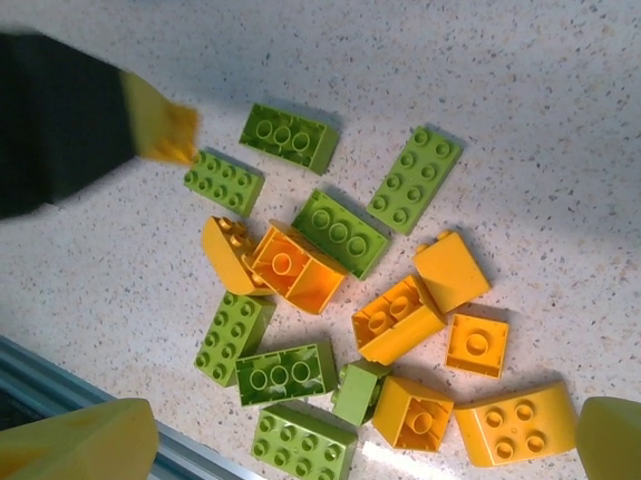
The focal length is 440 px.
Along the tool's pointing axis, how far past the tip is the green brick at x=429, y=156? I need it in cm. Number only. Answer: 20.2
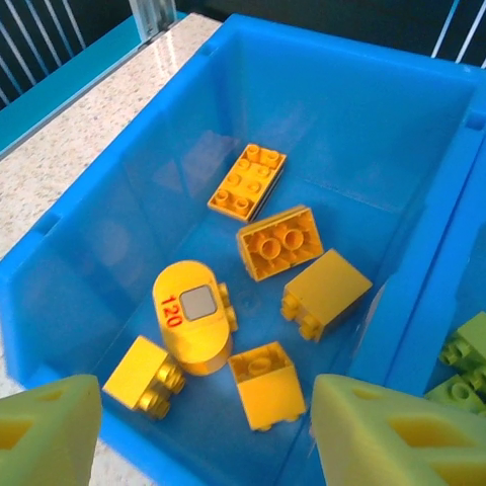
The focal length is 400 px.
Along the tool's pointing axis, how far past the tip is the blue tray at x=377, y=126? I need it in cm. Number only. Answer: 17.3
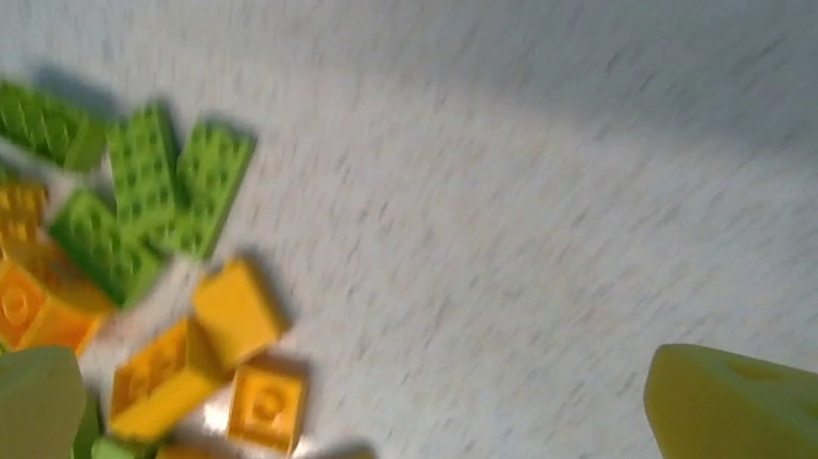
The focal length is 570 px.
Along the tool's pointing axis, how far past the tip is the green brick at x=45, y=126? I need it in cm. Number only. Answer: 19.9
